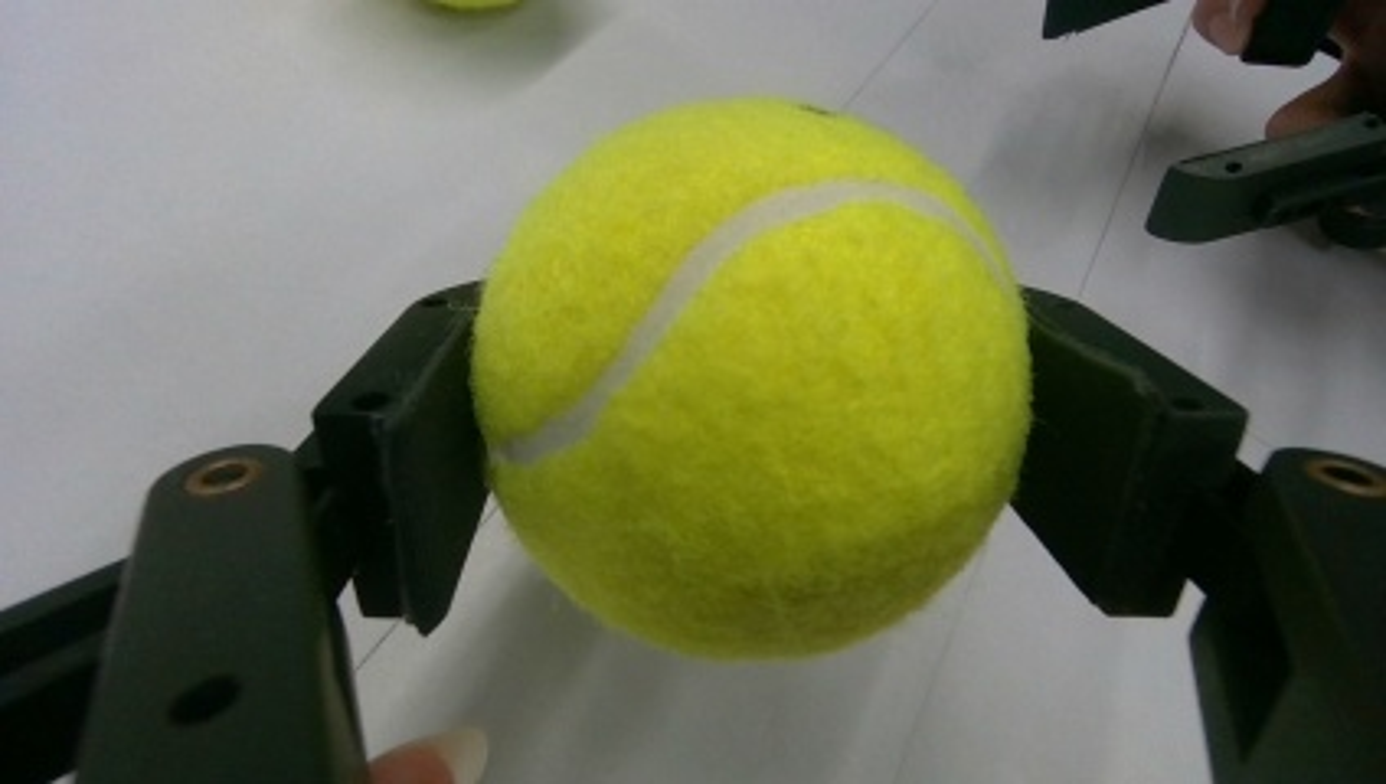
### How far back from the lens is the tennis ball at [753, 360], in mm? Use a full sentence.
The tennis ball at [753, 360] sits 66 mm from the camera.

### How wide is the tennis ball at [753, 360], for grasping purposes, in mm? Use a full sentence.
The real-world width of the tennis ball at [753, 360] is close to 63 mm.

